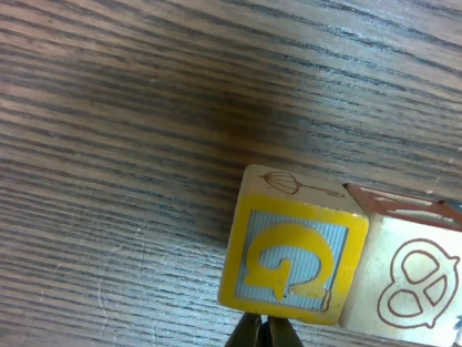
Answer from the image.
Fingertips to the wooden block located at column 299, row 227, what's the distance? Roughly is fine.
about 3 cm
